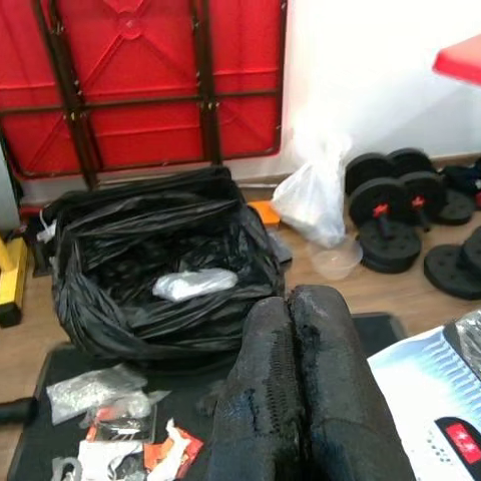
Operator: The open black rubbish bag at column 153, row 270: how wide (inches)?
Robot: 19.9 inches
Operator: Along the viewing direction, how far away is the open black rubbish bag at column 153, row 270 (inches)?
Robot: 43.2 inches
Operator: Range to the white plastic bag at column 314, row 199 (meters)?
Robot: 1.358 meters
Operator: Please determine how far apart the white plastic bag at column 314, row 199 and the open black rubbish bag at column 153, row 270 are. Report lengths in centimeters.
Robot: 57.1 centimeters
